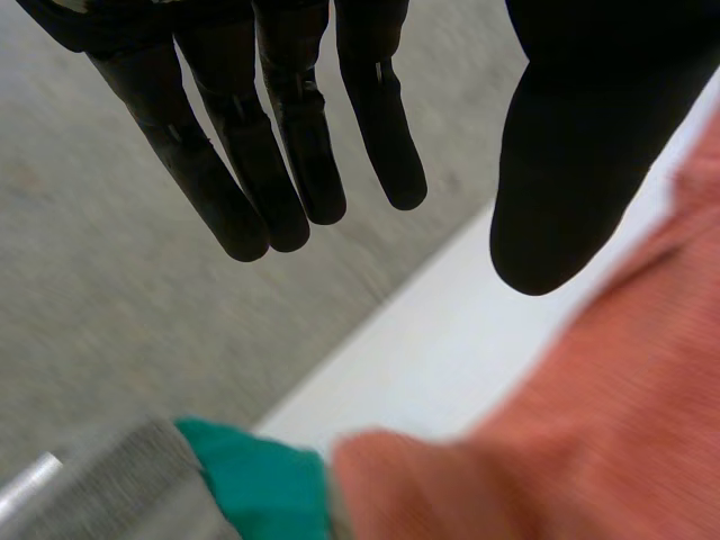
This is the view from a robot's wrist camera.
As the crow flies, the point at <47, 178> to the green cloth at <259, 483> is 43.3 cm.
The distance from the point at <128, 487> to the point at <43, 367> is 34.2 cm.
In camera coordinates, the point at <128, 487> has a depth of 24.6 cm.
